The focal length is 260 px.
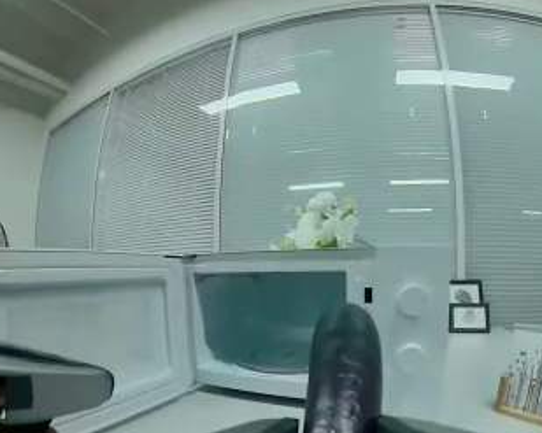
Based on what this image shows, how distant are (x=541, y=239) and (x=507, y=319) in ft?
1.194

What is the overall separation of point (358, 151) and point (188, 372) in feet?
3.356

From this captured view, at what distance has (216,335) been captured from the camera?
0.514 m

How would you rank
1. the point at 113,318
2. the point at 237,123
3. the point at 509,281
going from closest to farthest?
the point at 113,318 < the point at 509,281 < the point at 237,123

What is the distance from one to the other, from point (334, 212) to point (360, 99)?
3.008 feet

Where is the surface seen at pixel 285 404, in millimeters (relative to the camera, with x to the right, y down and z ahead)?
(10, 302, 364)

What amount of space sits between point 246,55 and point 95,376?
1.698 m

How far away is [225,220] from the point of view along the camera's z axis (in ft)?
4.324

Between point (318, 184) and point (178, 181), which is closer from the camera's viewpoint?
point (318, 184)

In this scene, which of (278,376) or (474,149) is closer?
(278,376)

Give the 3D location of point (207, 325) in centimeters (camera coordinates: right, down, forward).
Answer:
(-13.0, 20.5, 49.5)

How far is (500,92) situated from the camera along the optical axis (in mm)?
905

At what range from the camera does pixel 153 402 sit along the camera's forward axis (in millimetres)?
358

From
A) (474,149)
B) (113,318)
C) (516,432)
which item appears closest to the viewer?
(516,432)

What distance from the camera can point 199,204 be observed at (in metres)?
1.406

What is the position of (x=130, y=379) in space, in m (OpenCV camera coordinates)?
(-0.230, 0.232, 0.350)

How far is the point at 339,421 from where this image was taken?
0.276 feet

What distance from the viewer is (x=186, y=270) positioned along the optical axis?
476 mm

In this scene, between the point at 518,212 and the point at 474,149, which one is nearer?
the point at 518,212

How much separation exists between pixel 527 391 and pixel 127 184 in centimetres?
201.2

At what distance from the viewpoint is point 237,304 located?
0.612m

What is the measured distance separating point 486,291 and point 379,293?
83.8 cm

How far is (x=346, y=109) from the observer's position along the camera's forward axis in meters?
1.177
